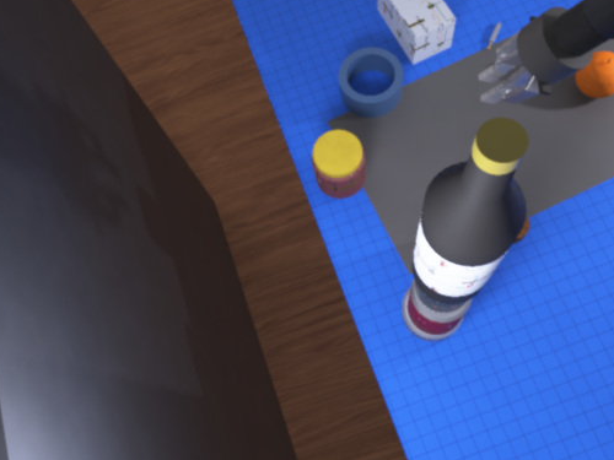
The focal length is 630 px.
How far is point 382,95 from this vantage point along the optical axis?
96.7 centimetres

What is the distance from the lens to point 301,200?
1891mm

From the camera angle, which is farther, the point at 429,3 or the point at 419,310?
the point at 429,3

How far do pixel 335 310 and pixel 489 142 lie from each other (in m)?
1.437

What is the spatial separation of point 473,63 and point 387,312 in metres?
0.437

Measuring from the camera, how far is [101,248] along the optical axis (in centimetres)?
71.9

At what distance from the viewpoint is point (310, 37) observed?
1071 millimetres

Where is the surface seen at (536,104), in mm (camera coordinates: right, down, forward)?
(361, -198, 986)

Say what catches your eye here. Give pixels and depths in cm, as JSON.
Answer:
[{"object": "box", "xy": [415, 12], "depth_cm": 97.3}, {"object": "jar", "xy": [339, 163], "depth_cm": 88.9}, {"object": "bottle", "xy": [472, 215], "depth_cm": 43.5}]

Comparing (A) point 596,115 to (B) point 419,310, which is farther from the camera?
(A) point 596,115

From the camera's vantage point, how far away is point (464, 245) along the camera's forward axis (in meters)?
0.460

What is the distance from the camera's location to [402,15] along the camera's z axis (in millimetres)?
975

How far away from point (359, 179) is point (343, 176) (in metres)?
0.046

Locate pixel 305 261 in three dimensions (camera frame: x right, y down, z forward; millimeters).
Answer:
(-5, 93, 1831)

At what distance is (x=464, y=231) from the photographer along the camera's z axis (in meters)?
0.449

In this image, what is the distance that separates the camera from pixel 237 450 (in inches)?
40.55

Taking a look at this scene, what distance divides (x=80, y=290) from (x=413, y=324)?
0.453 m
